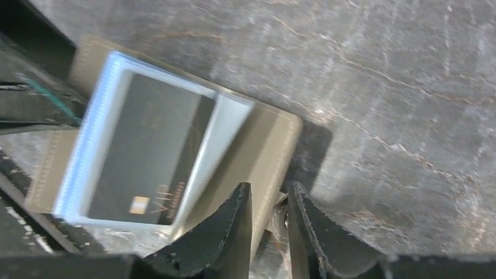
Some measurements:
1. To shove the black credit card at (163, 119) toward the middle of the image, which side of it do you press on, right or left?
Left
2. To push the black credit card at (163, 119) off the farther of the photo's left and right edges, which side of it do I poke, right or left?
Left
